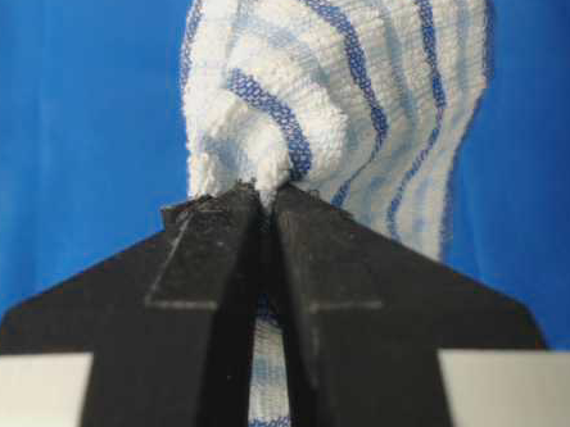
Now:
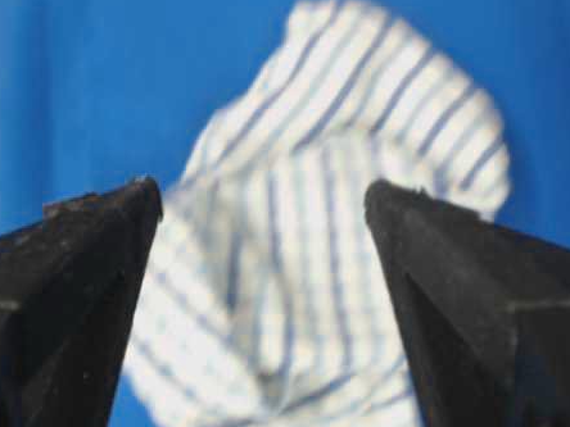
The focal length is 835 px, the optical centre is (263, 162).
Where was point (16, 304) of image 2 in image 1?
on the gripper
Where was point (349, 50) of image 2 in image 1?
hidden
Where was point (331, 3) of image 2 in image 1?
hidden
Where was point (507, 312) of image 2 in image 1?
on the gripper
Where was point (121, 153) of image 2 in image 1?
hidden
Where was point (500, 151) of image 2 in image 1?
hidden
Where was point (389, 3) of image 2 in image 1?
hidden
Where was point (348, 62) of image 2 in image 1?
hidden
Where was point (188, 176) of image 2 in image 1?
hidden
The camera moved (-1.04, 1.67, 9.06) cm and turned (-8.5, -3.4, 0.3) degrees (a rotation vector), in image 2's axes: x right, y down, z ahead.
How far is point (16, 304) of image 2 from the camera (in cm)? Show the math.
Match in image 1: it moves with the camera, so can't triangulate
Estimated depth ~ 8.7 cm
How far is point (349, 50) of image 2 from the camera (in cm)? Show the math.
Match in image 1: hidden, so can't triangulate
Estimated depth ~ 41.8 cm
